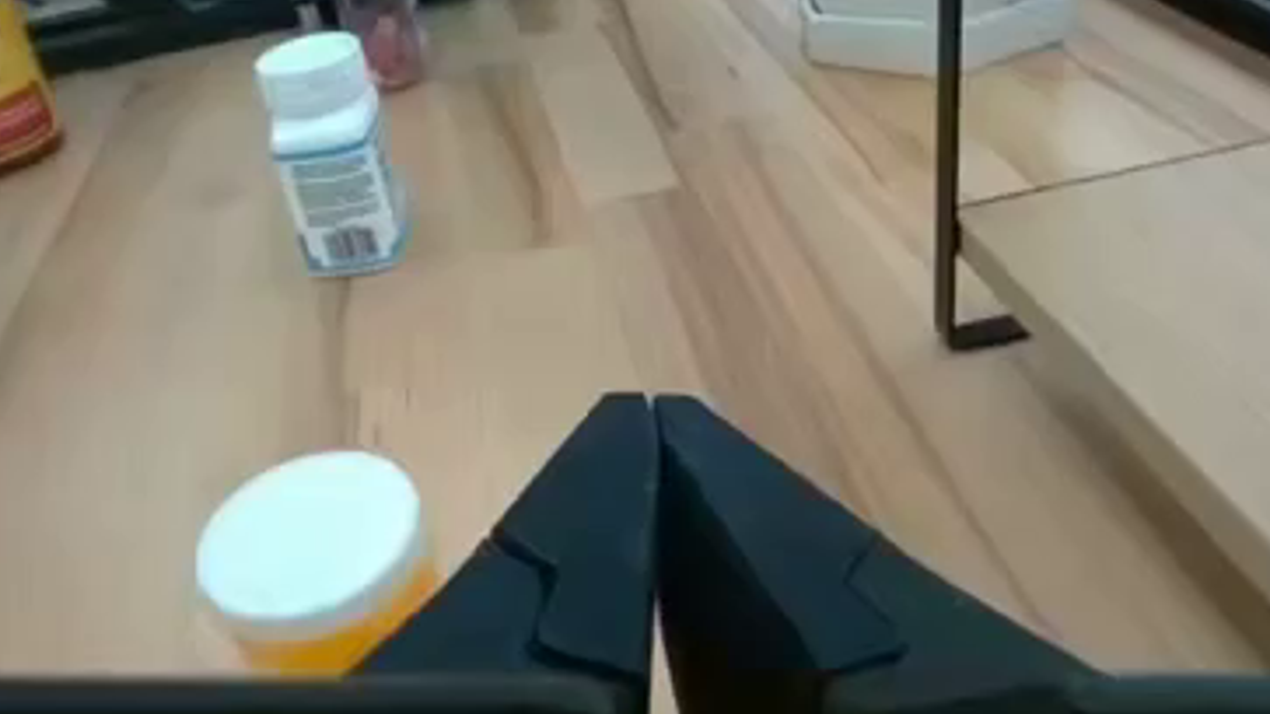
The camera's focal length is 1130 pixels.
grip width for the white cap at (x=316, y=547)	4.3 cm
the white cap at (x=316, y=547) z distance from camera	21.6 cm
